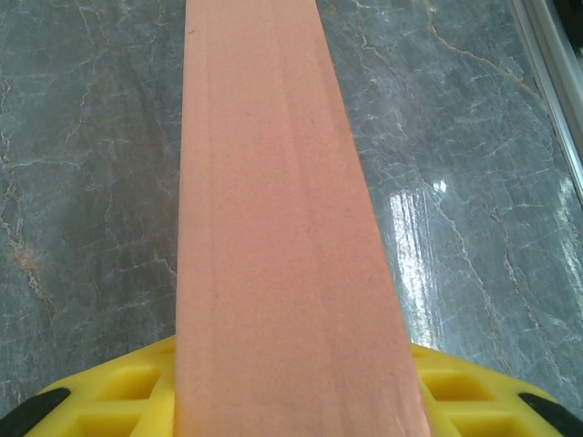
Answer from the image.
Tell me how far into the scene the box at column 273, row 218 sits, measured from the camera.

~7.2 cm

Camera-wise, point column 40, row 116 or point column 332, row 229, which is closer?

Point column 332, row 229

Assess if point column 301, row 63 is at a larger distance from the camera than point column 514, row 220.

No

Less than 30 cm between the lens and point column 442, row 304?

Yes

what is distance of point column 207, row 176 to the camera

~7.8 cm

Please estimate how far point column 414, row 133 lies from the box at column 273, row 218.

~21.7 cm

